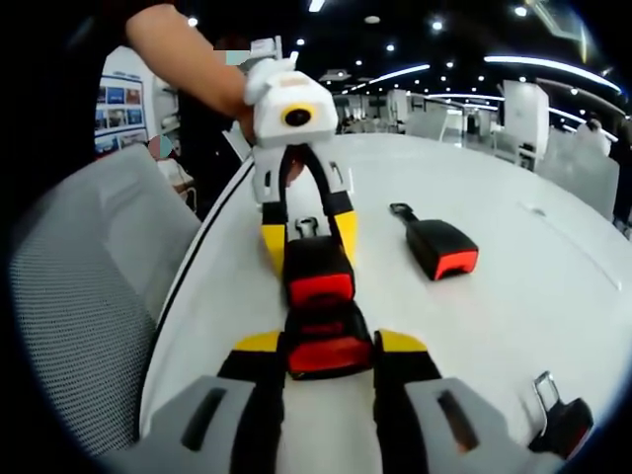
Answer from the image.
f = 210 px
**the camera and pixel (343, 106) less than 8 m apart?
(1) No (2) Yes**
2

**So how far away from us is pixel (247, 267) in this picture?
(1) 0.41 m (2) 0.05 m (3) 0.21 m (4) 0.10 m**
3

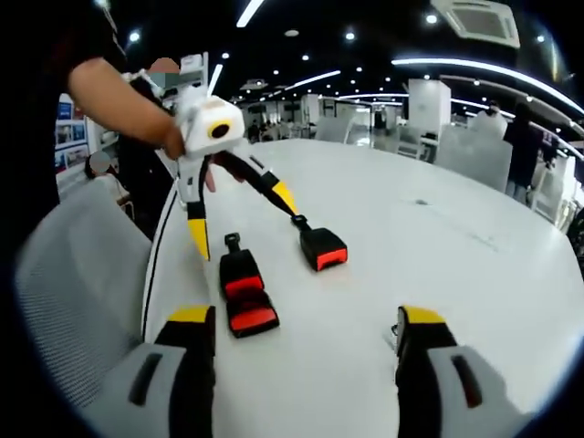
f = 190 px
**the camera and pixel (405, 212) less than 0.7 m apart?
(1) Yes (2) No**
1

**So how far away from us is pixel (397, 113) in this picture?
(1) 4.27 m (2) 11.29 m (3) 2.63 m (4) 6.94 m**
1

